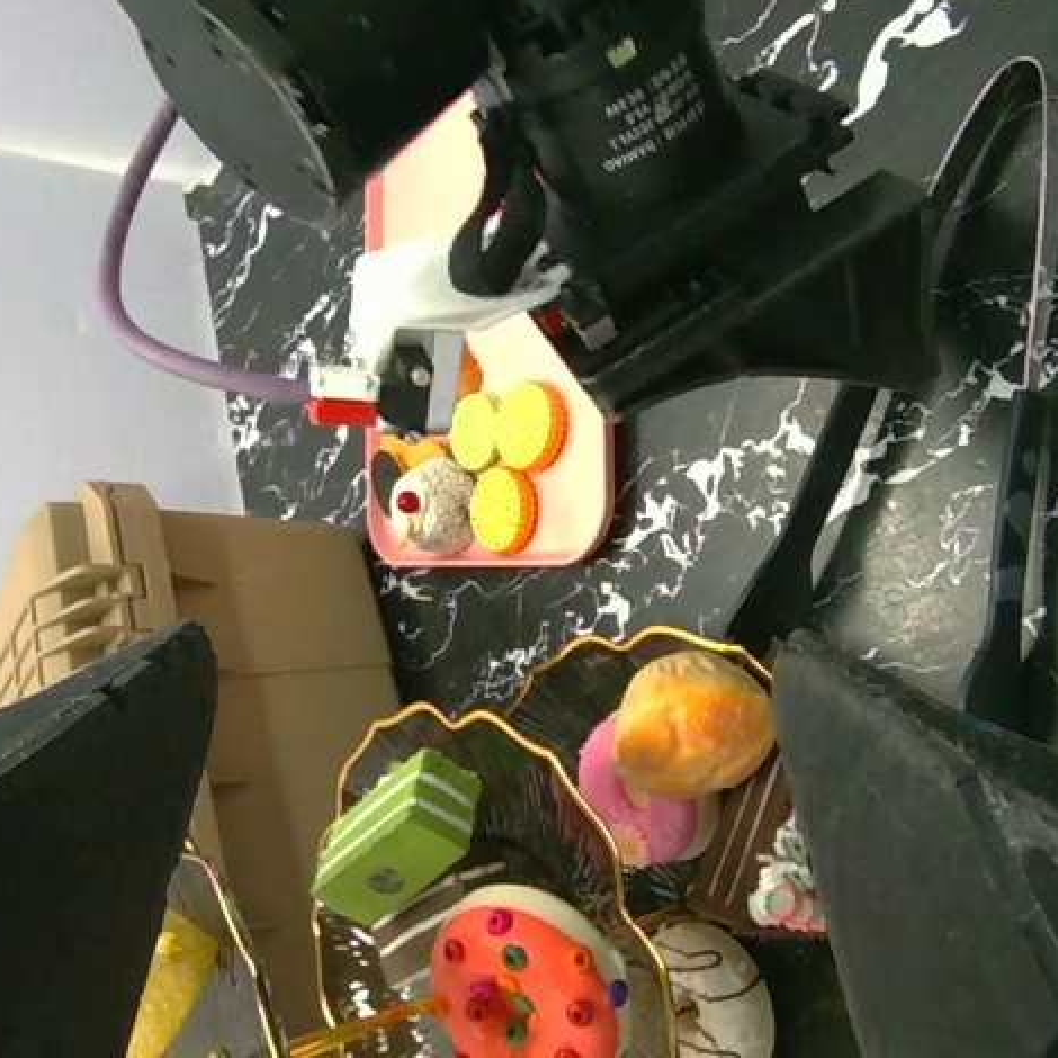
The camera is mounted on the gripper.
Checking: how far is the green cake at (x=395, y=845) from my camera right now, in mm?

Roughly 338 millimetres from the viewpoint.

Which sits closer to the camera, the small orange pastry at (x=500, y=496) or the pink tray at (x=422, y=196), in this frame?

Closer: the small orange pastry

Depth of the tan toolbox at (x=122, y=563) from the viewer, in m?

Approximately 0.523 metres.

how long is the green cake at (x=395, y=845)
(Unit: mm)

That's around 73 millimetres.

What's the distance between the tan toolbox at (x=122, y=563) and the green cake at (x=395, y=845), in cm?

Somewhere around 26.6 centimetres.

